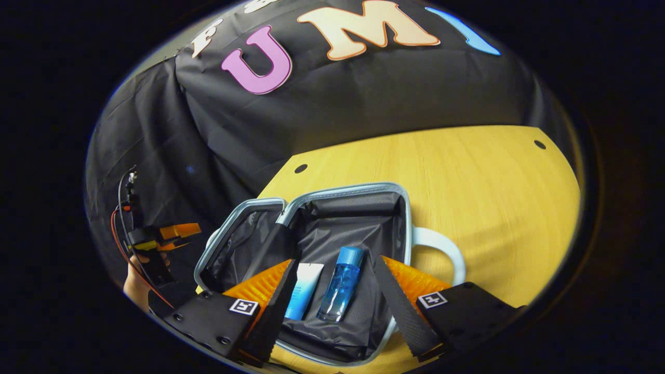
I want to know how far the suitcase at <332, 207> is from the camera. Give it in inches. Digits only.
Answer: 12.1
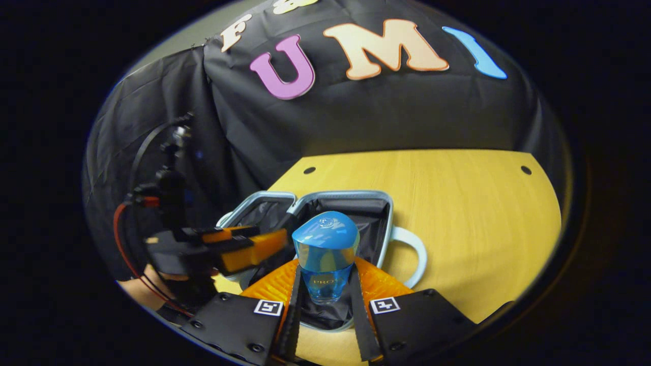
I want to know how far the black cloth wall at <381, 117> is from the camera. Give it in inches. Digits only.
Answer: 19.5
